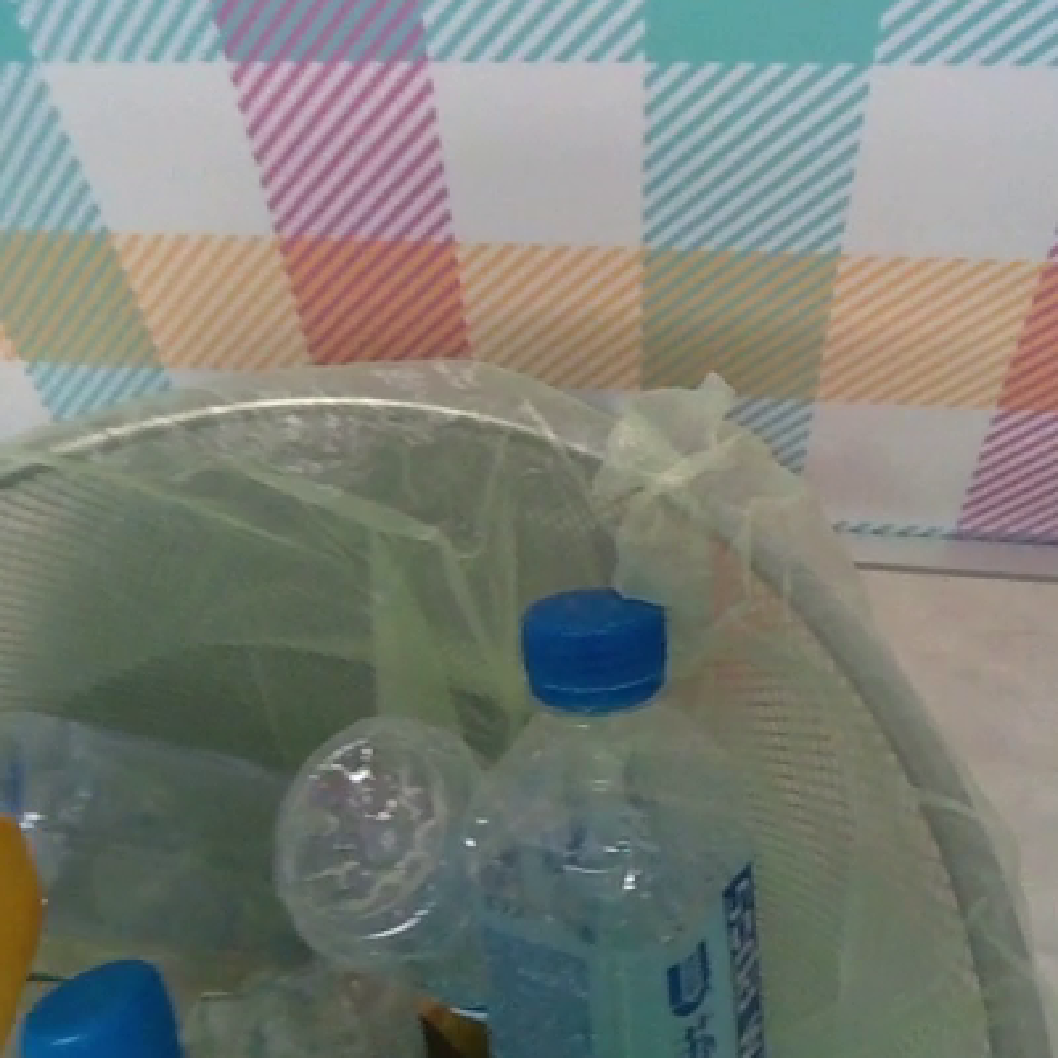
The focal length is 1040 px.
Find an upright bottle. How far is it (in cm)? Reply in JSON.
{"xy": [599, 871], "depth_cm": 22.2}
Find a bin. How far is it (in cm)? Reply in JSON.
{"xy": [228, 435], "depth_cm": 24.5}
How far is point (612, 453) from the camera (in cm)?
21.9
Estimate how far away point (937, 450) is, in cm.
53.7
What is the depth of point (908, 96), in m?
0.403
